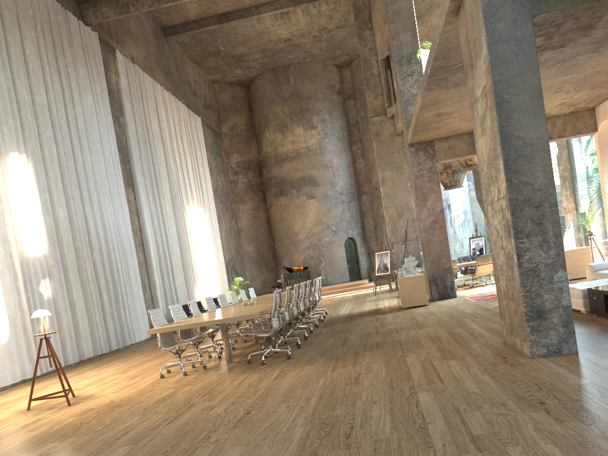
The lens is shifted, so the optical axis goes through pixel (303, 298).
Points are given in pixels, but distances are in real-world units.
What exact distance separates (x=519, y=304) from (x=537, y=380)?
1154mm

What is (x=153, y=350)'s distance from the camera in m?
12.0

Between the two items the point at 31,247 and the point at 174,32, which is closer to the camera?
the point at 31,247

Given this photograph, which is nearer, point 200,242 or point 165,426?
point 165,426

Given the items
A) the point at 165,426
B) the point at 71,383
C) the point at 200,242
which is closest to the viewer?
the point at 165,426

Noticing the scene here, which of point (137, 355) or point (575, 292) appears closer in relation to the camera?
point (575, 292)

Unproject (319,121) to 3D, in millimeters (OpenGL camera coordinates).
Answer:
(794, 8937, -26325)

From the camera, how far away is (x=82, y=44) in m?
13.7

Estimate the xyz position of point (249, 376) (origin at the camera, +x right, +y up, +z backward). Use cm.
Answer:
(-71, -100, -670)

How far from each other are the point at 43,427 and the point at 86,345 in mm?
6368

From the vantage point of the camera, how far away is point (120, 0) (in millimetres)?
13964

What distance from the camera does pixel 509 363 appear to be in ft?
16.9

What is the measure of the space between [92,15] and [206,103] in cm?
1119

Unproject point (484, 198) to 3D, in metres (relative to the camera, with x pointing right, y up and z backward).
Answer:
(2.12, 1.18, -6.14)

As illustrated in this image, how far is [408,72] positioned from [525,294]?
29.9 ft

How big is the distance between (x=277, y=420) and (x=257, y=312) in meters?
2.93

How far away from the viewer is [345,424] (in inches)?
159

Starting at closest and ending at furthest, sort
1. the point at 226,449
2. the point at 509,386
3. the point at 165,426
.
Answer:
the point at 226,449 → the point at 509,386 → the point at 165,426

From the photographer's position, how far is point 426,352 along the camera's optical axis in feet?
21.0

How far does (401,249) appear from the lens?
1934 inches

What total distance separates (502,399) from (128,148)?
1447 centimetres

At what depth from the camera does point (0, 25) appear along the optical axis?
10.4 m

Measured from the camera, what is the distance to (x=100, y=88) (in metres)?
14.3
